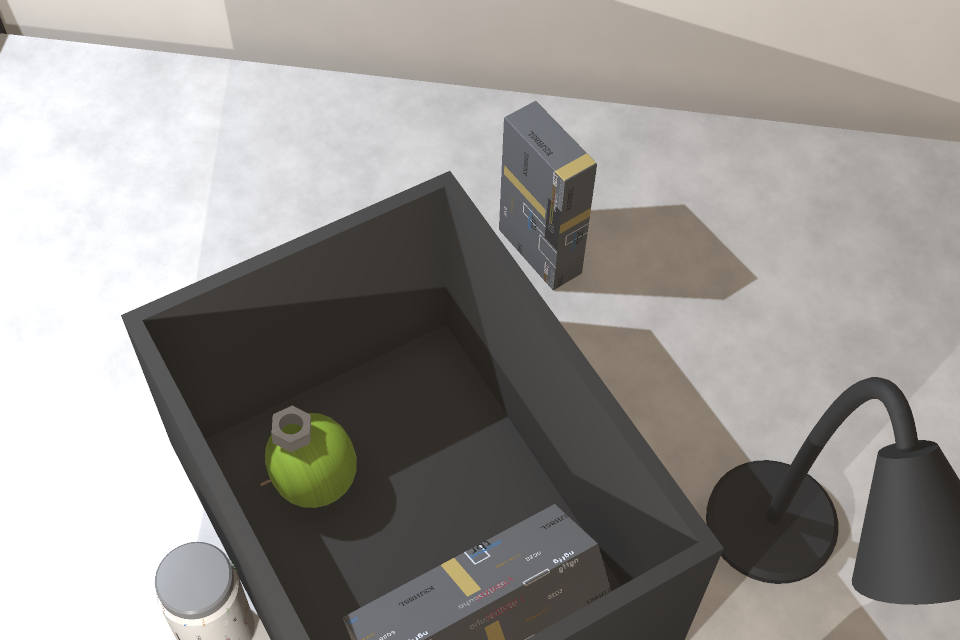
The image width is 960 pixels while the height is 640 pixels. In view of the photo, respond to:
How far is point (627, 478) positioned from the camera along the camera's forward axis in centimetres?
103.0

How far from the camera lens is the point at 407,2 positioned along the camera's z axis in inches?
56.03

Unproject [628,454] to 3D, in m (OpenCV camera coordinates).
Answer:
(0.113, 0.102, 1.005)

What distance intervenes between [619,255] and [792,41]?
0.295 metres

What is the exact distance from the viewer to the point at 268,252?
108.6cm

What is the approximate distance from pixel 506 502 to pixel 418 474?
0.280ft

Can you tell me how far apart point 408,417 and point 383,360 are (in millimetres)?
68

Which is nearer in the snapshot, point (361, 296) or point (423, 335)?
point (361, 296)

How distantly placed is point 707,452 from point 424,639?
1.156 ft

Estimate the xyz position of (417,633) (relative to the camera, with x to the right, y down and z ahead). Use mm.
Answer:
(-49, 246, 1040)

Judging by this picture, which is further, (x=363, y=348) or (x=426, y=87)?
(x=426, y=87)

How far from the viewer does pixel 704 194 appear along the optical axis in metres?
1.406

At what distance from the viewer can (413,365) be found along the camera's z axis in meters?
1.282

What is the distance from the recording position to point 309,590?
115.7 cm

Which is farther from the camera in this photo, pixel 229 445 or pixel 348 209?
pixel 348 209

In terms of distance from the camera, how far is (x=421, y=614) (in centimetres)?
105.9

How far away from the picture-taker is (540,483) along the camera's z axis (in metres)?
1.216
